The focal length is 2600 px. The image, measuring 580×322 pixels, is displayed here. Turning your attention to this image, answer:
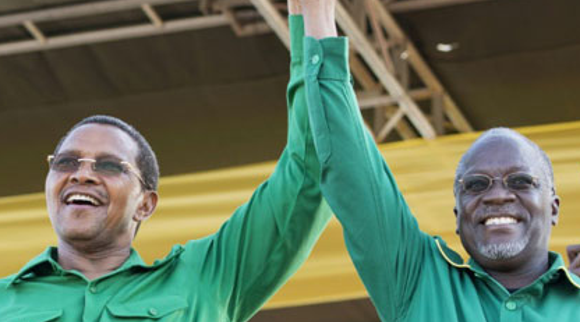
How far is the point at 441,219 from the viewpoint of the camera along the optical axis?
33.4 feet

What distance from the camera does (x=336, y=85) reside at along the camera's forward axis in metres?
4.93

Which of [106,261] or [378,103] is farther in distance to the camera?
[378,103]

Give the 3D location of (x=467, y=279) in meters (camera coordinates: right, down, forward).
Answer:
(0.34, 0.22, 4.93)

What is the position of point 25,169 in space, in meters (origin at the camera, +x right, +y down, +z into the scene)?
(-1.53, 0.05, 15.08)

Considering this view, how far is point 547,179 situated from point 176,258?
80 cm

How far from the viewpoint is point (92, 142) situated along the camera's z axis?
5357 mm

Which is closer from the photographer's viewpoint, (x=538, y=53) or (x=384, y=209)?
(x=384, y=209)

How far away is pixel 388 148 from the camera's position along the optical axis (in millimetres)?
10842

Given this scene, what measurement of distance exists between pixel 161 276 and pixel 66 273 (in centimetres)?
20

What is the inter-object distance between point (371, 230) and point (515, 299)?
0.29 meters

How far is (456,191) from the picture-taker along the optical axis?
5038mm

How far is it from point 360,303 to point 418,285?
898 centimetres

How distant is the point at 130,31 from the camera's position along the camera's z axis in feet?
45.5

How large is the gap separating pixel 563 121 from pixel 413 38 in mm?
918

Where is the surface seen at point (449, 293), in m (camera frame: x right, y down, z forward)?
(0.30, 0.25, 4.83)

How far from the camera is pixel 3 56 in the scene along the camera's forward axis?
14.6 meters

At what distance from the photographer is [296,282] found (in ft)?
34.9

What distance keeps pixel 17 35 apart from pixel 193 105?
1.05 metres

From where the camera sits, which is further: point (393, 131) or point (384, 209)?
point (393, 131)

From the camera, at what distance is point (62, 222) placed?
5.19 meters
